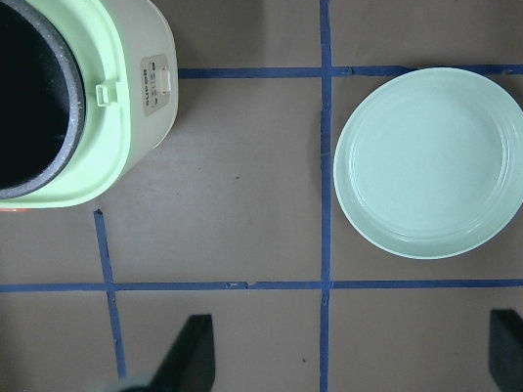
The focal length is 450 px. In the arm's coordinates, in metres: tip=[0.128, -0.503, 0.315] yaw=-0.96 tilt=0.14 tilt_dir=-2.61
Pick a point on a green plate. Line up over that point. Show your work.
Green plate: pixel (435, 152)
Going straight down, the gripper lands at: (330, 144)
Gap right in the image ≈ 0.107 m
Gap up in the image ≈ -0.009 m
Image right, in the arm's axes = (cos(yaw), sin(yaw)) = (cos(-0.96), sin(-0.96)) = (0.574, -0.819)
Image up, in the arm's axes = (-sin(yaw), cos(yaw)) = (0.819, 0.574)
Move = gap right × image right + gap up × image up = 0.107 × (0.574, -0.819) + (-0.009) × (0.819, 0.574) = (0.054, -0.093) m
New position = tip + move = (0.128, -0.503) + (0.054, -0.093) = (0.182, -0.596) m
Length of the move = √(0.054² + (-0.093)²) = 0.108 m
Lined up to begin with (within 0.02 m)? 0.108 ≥ 0.02, so no
